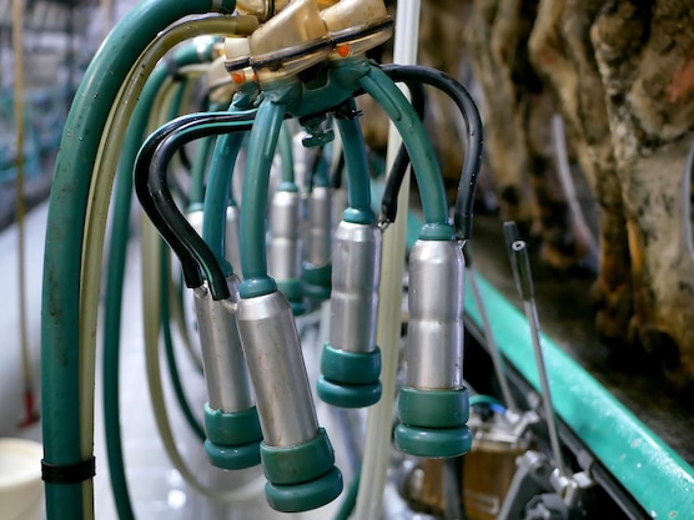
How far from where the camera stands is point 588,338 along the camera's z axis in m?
1.64

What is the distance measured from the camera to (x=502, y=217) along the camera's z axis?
2885mm

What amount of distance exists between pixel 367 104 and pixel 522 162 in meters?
1.06

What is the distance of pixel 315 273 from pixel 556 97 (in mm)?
811

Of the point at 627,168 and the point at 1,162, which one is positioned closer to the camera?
the point at 627,168

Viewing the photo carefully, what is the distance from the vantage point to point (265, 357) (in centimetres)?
64

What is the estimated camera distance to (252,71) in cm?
75

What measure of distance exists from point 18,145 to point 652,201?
1442 millimetres

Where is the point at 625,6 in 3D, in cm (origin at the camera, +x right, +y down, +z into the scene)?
(46, -41, 136)

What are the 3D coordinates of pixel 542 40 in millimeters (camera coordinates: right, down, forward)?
(428, -481, 1813)

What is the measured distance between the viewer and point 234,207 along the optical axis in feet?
4.17

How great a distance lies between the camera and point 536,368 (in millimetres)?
1434

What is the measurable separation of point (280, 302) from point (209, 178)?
17 cm

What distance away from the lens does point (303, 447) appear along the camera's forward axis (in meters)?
0.65

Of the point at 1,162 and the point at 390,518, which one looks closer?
the point at 390,518

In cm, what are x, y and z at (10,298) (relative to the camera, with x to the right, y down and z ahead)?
(-122, 14, 297)

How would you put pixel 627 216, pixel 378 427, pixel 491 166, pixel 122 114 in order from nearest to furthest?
pixel 122 114 < pixel 378 427 < pixel 627 216 < pixel 491 166

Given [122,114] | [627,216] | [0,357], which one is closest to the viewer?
[122,114]

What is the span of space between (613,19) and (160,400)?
1.01m

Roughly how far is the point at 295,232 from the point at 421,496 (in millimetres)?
579

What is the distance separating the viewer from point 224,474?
175 cm

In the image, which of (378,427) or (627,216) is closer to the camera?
(378,427)

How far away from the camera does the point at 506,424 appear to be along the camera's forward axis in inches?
53.7
